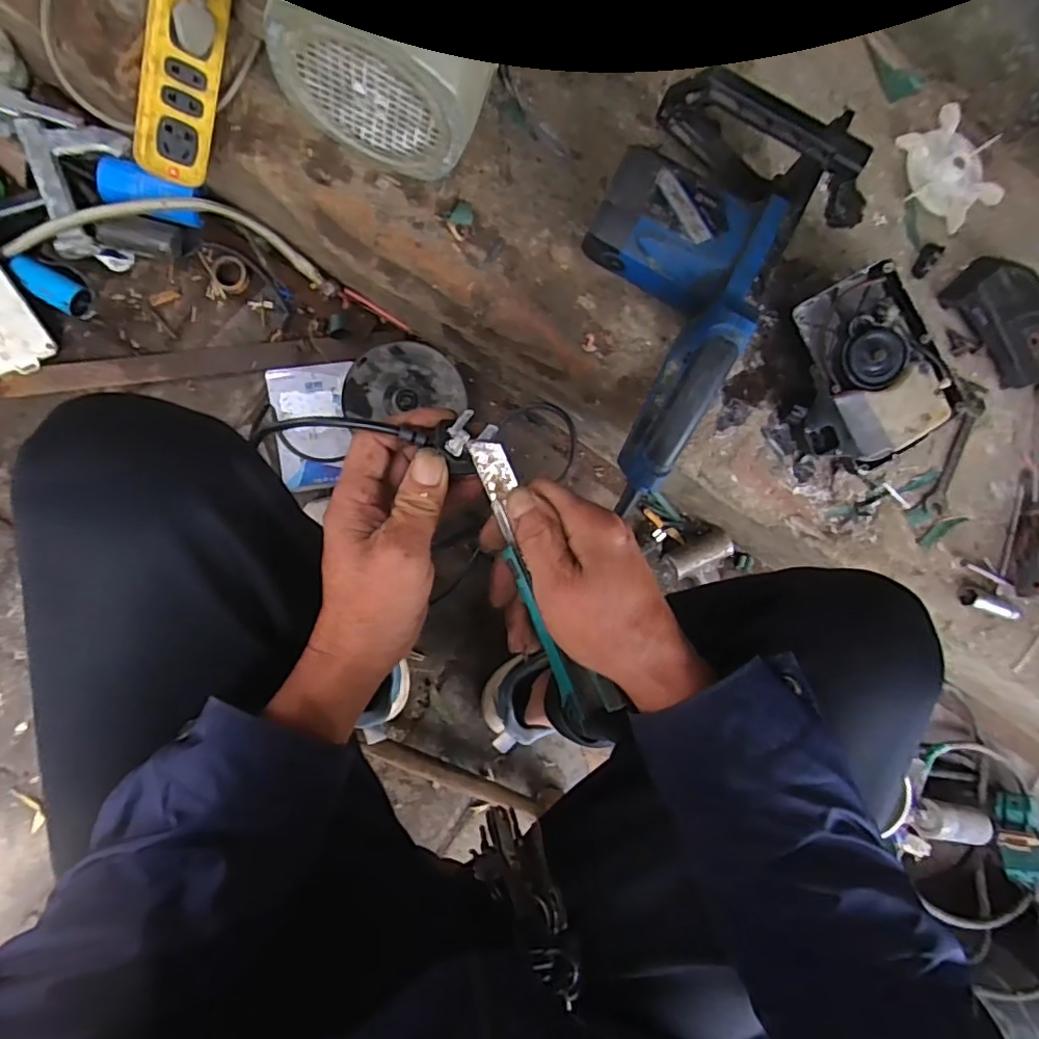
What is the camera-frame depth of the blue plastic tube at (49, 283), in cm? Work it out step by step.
Opposite edges: (7, 260), (91, 311)
True span parallel to the image plane ≈ 11.2 cm
Apparent span = √((91 − 7)² + (311 − 260)²) = 98 px
Focal length ≈ 590 px
Depth = focal length × true span / apparent span = 590 × 11.2 / 98 = 67.4 cm
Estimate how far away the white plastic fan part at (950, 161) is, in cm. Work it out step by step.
Opposite edges: (896, 137), (960, 229)
True span parallel to the image plane ≈ 13.4 cm
Apparent span = √((960 − 896)² + (229 − 137)²) = 112 px
Depth = focal length × true span / apparent span = 590 × 13.4 / 112 = 70.6 cm
